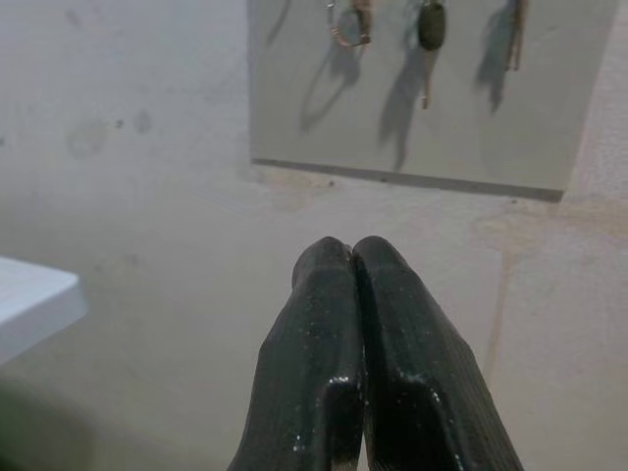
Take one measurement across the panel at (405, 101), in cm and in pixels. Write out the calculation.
True size ≈ 29.3 cm
Edge pixels: (249, 101), (589, 101)
Size in pixels = 589 − 249 = 340 px
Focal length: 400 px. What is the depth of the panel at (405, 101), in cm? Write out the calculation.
Distance from the camera = focal length × true size / size in pixels = 400 × 29.3 / 340 = 34.5 cm
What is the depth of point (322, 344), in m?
0.060
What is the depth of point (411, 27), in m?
0.318
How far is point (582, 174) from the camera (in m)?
0.313
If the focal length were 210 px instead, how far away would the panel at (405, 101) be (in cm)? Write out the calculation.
Distance from the camera = focal length × true size / size in pixels = 210 × 29.3 / 340 = 18.1 cm
